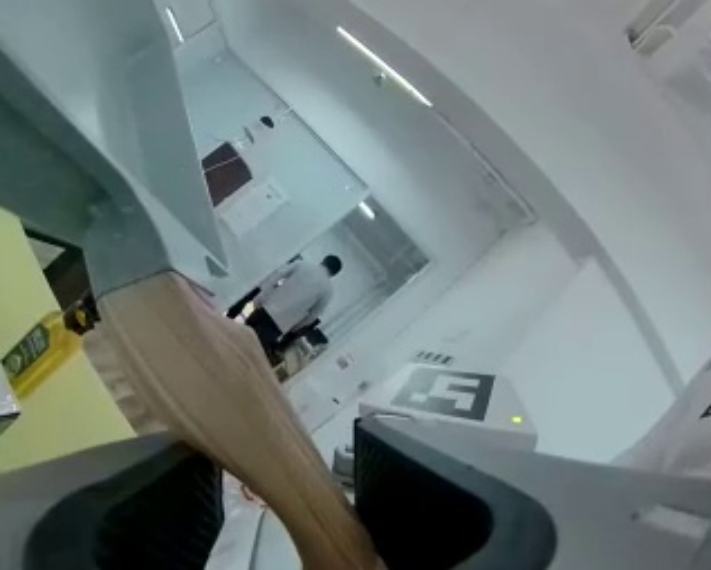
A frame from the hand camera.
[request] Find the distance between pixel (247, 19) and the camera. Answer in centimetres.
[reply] about 287.6 centimetres
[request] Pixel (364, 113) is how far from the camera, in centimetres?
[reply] about 329.9 centimetres
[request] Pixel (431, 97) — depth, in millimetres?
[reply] about 1474 millimetres
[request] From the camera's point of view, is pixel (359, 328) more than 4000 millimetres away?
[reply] nope
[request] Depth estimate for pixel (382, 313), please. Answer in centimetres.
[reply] about 308.7 centimetres
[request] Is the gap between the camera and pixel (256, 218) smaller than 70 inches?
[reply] nope
